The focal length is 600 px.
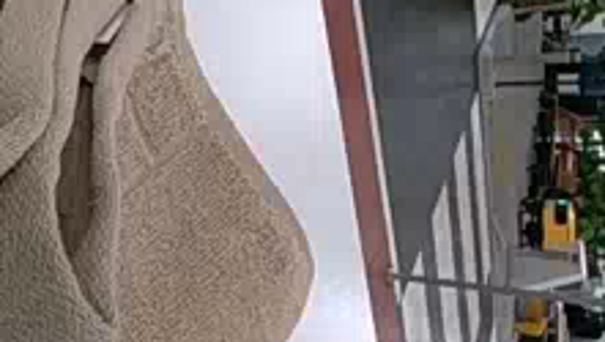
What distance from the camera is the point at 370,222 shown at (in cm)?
299.2

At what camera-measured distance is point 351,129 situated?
2.73 meters

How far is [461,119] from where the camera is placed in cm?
463.8

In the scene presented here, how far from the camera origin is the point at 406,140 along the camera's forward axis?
347.8 cm

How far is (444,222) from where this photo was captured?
4288 mm
